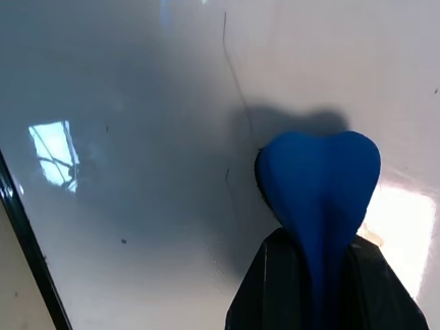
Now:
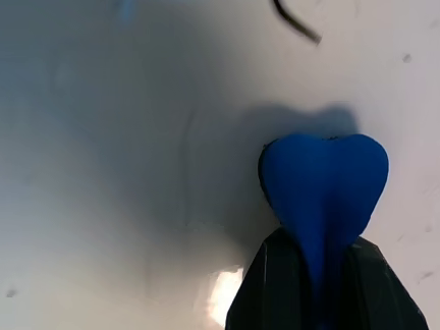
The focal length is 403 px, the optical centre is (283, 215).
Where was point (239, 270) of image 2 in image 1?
hidden
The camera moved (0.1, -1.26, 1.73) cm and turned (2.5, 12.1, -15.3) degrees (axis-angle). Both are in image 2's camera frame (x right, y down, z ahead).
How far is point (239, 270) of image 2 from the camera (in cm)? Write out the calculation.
Match in image 1: hidden, so can't triangulate
Depth ≈ 13.2 cm
